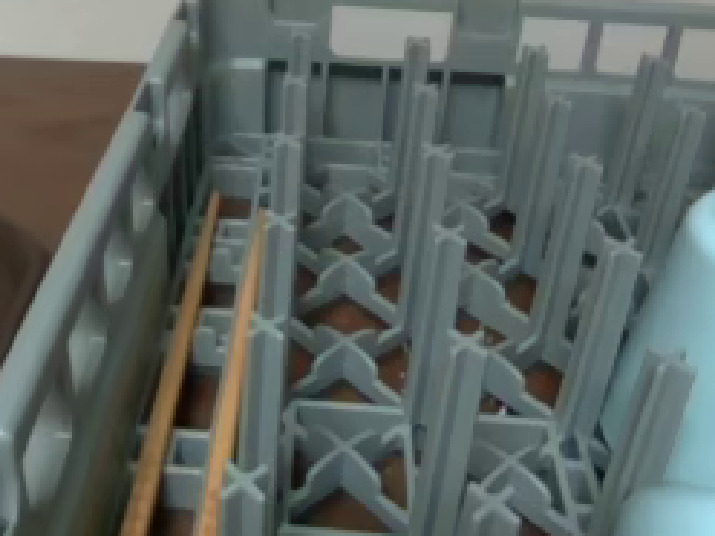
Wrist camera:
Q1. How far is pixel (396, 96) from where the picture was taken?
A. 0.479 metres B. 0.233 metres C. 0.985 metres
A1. A

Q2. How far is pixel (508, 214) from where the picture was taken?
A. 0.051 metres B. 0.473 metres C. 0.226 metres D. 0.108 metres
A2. B

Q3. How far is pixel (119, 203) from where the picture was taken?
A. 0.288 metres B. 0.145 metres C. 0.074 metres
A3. A

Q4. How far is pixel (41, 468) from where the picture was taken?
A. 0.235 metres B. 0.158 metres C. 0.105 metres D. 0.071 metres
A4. A

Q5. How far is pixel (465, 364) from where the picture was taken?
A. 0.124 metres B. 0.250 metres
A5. B

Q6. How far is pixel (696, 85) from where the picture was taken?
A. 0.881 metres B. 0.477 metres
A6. B

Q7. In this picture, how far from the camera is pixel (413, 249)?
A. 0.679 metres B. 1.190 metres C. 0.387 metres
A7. C

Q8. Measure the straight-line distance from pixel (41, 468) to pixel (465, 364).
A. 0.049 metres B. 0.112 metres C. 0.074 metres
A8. B

